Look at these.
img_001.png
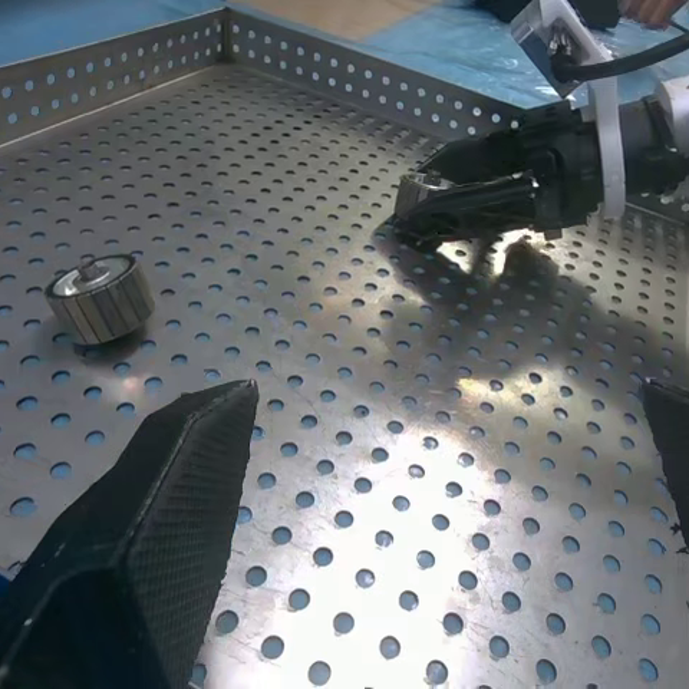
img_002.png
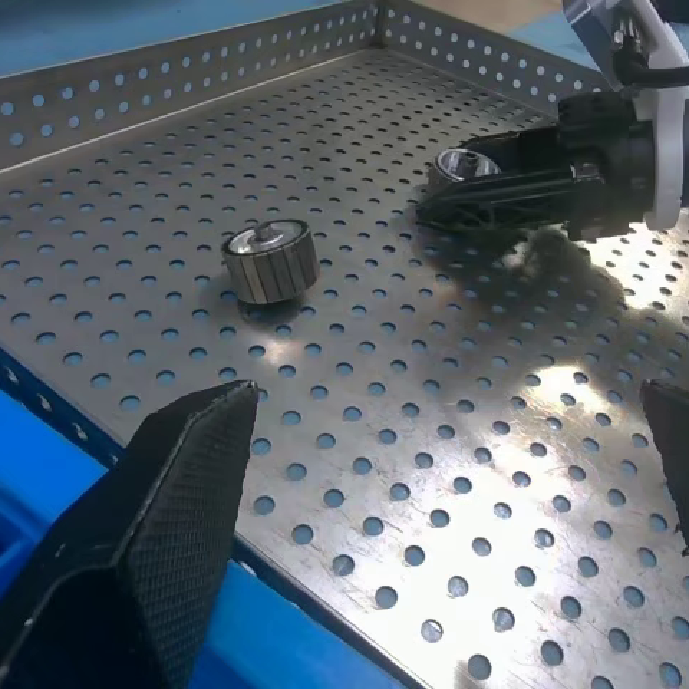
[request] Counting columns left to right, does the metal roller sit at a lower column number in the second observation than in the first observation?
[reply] no
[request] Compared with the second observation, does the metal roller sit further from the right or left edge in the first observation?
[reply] right
